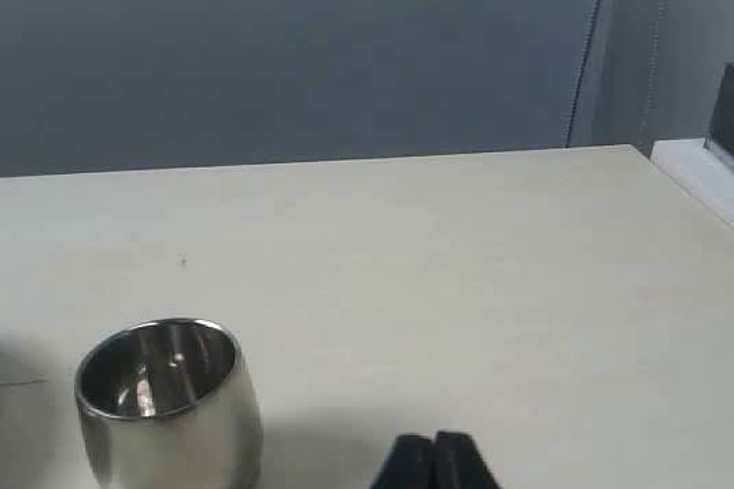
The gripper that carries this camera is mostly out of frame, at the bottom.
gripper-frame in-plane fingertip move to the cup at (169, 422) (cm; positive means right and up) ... -10.4, -6.8
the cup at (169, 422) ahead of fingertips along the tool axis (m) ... 0.137
